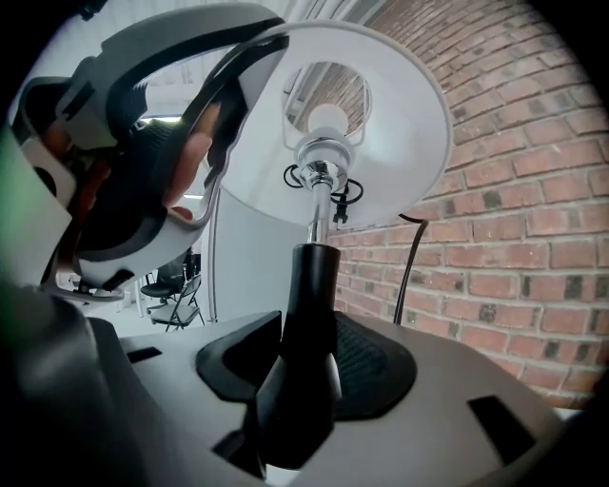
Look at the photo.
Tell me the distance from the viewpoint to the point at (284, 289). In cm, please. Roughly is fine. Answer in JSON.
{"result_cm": 75}

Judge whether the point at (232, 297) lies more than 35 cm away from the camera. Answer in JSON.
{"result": true}

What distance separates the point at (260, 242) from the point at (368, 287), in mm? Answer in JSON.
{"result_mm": 538}

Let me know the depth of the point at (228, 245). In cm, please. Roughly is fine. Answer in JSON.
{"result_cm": 65}

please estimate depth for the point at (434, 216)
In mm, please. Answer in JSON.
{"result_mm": 292}

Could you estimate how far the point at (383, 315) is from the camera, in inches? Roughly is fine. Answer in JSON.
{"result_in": 16}

